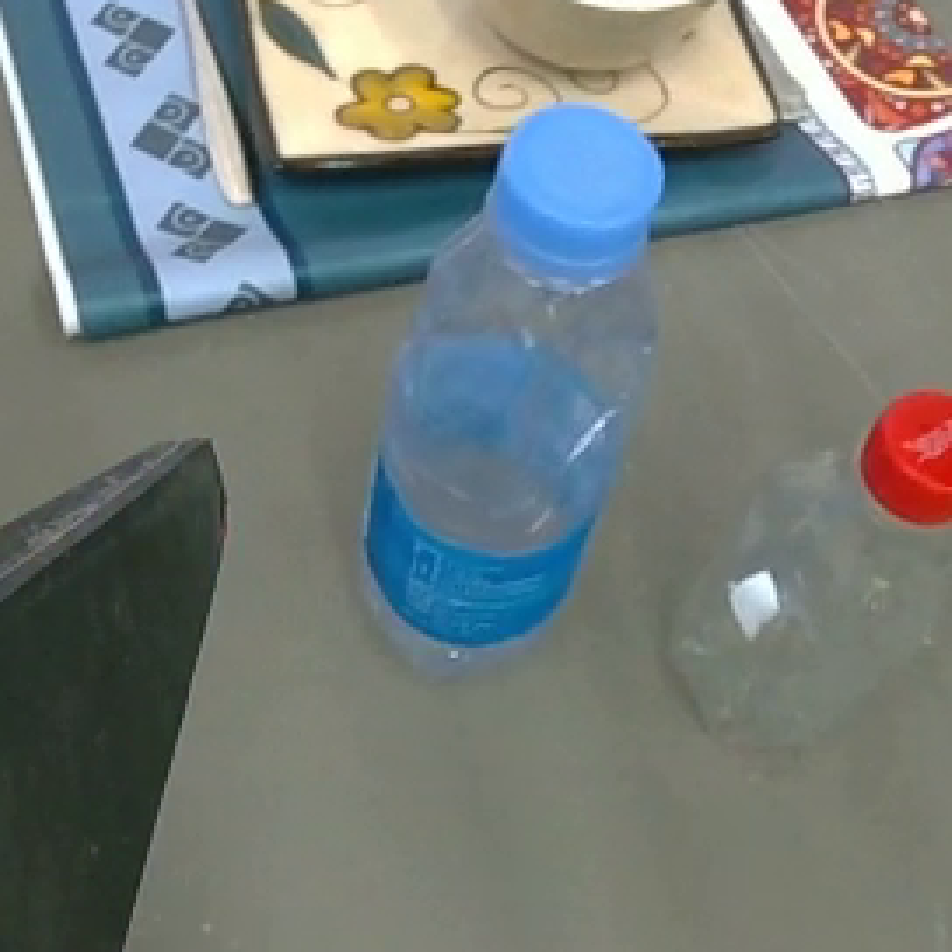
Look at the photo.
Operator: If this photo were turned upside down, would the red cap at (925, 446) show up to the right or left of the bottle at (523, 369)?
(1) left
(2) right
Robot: 1
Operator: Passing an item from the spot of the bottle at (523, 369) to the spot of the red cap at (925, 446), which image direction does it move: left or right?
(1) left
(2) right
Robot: 2
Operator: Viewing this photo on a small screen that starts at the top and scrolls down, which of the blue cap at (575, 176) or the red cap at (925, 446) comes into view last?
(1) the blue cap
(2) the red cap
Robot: 2
